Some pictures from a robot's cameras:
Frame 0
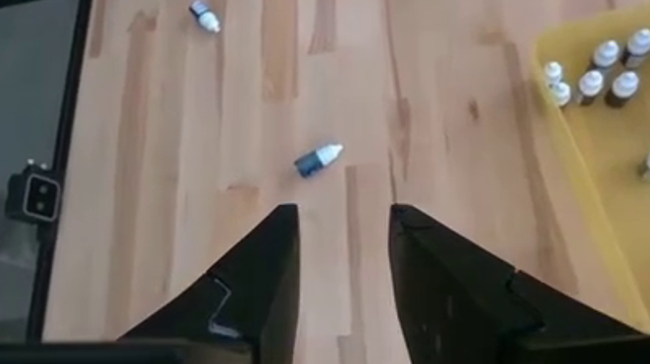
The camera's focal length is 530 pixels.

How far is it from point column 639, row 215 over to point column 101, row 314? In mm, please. 503
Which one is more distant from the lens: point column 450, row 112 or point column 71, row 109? point column 71, row 109
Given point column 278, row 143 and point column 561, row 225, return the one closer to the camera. point column 561, row 225
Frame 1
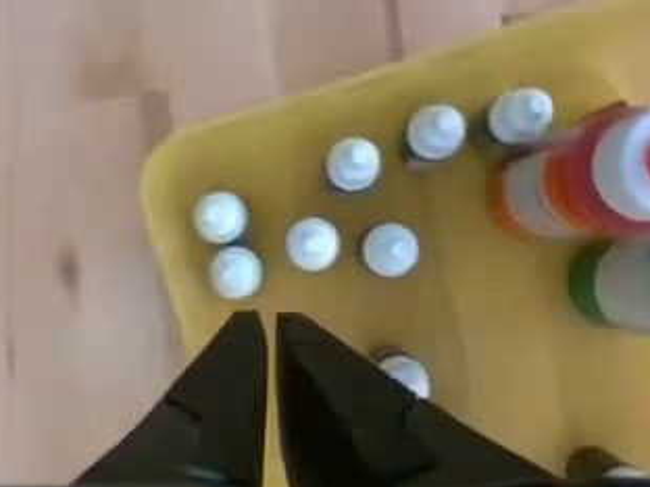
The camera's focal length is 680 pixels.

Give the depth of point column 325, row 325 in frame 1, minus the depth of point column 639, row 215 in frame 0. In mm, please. -187
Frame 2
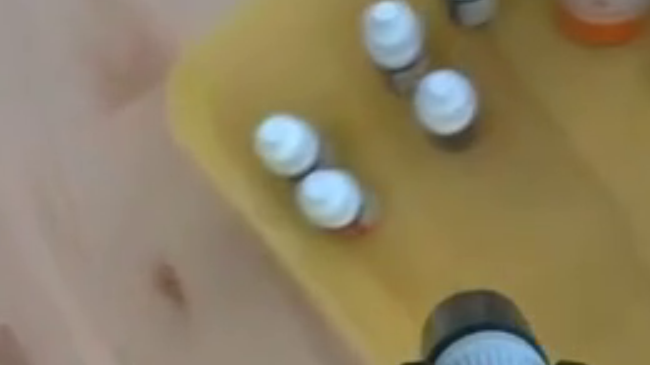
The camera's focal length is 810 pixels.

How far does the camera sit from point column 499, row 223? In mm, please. 275
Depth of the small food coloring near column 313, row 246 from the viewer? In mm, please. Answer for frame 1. 229
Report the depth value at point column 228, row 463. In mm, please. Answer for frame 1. 62
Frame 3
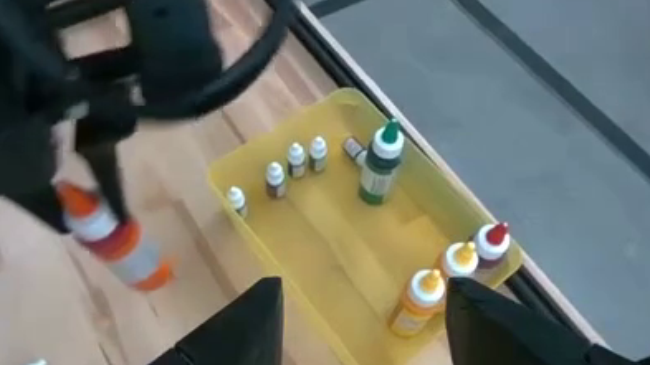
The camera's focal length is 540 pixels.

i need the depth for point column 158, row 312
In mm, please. 499
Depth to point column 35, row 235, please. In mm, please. 534
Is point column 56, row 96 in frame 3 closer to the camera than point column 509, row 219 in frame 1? Yes
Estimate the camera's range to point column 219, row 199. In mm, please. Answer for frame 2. 302
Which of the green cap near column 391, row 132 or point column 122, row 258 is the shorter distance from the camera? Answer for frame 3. point column 122, row 258
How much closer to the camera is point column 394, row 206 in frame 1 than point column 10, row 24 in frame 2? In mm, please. 64
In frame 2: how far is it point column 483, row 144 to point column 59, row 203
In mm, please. 158
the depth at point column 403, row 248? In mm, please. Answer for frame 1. 229
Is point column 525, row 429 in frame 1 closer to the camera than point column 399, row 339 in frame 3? Yes
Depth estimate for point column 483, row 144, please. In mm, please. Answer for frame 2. 281
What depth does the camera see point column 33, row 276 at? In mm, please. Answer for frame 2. 314
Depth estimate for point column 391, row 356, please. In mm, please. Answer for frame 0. 465
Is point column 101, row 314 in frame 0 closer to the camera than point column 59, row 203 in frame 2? No
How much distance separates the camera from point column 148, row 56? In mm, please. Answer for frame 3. 234
